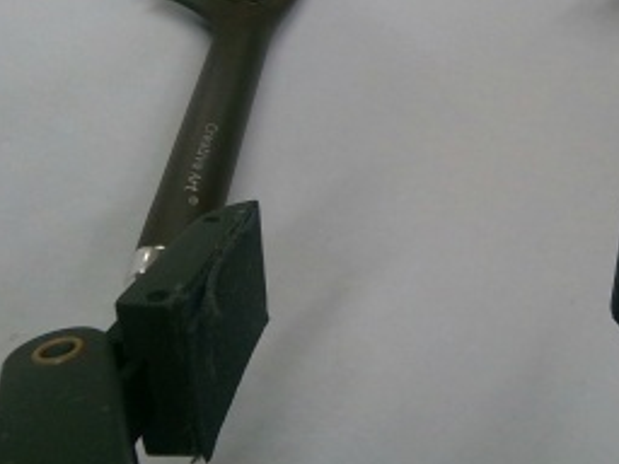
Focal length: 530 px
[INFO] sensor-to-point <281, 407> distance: 0.149 meters
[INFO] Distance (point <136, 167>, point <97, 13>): 0.064 meters
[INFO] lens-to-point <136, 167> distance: 0.171 meters
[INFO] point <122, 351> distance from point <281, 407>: 0.084 meters
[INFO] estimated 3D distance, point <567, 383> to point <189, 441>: 0.147 meters
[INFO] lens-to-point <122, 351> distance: 0.074 meters
